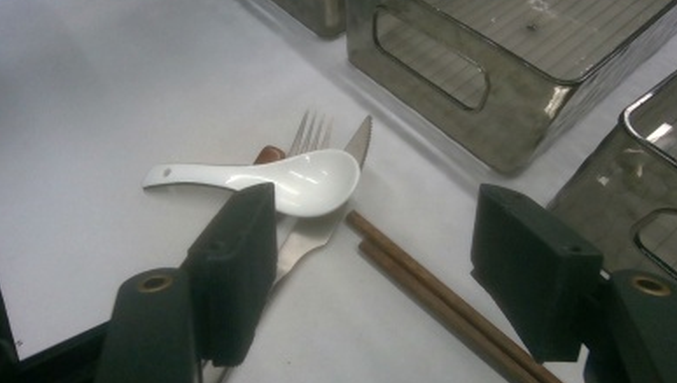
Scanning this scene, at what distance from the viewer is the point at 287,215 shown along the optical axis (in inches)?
8.52

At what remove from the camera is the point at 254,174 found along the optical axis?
0.22 metres

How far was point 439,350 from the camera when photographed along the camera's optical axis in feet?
0.59

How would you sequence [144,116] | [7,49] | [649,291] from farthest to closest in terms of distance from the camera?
[7,49] > [144,116] > [649,291]

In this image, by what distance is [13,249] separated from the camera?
217mm

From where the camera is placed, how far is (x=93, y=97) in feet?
0.91

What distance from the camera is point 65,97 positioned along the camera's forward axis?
279 mm

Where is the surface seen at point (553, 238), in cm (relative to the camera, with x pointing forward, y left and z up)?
(7.4, -4.2, -0.9)

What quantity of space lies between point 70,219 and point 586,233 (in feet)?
0.93

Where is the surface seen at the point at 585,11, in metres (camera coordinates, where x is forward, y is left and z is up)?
(0.299, -0.198, 0.145)

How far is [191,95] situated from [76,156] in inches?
3.35

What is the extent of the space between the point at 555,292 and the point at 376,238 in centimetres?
13.3

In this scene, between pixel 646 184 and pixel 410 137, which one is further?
pixel 410 137

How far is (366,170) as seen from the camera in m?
0.23

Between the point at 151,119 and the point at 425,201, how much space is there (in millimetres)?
195

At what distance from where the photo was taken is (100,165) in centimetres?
24.5

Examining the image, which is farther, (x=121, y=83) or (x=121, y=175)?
(x=121, y=83)

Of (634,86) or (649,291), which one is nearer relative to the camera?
(649,291)

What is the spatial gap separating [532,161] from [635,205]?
7.7cm

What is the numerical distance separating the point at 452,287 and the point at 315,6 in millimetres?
216

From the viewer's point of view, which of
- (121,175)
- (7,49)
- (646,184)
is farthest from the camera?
(7,49)

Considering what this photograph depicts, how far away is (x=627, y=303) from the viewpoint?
0.201 feet

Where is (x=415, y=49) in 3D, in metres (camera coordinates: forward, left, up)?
(0.279, -0.057, 0.105)
